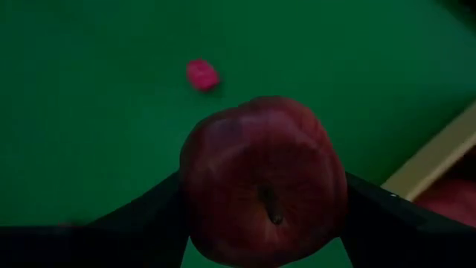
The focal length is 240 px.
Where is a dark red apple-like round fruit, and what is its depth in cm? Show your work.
Pixel: (263, 175)
Edge pixels: (185, 198), (341, 167)
Apparent size = √((341 - 185)² + (198 - 167)²) = 159 px
Real size ≈ 5.4 cm
Distance = focal length · real size / apparent size = 240 · 5.4 / 159 = 8.2 cm
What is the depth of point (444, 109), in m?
0.23
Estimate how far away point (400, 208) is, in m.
0.07
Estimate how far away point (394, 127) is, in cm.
23.0
